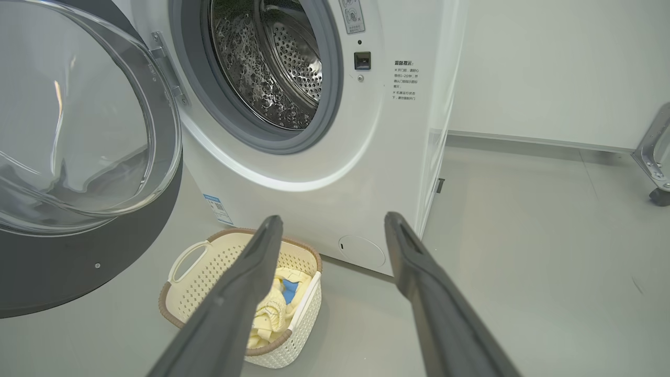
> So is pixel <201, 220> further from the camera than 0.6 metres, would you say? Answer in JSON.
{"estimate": true}
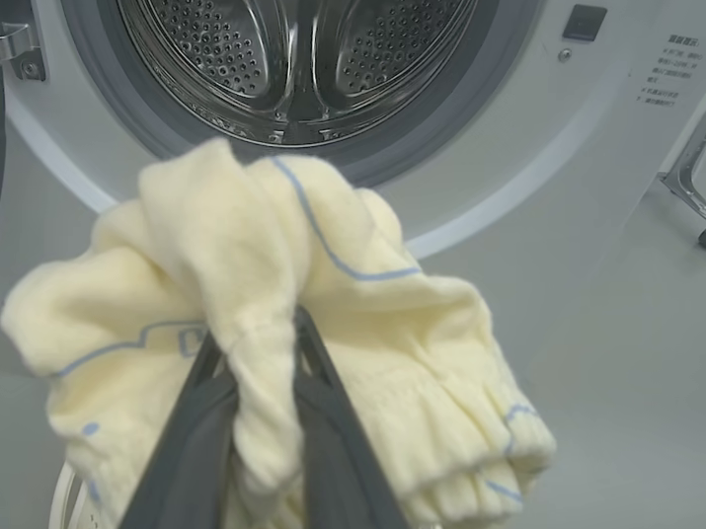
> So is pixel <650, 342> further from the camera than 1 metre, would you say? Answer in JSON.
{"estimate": false}
